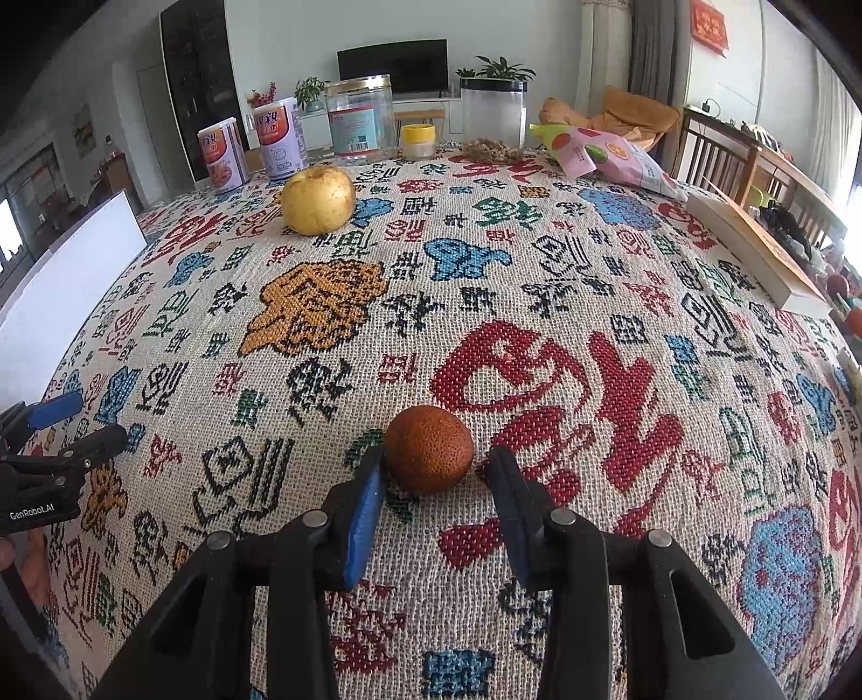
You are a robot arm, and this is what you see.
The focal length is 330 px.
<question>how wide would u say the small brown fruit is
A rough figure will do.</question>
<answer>3 centimeters</answer>
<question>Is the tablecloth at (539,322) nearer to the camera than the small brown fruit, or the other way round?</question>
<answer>the small brown fruit</answer>
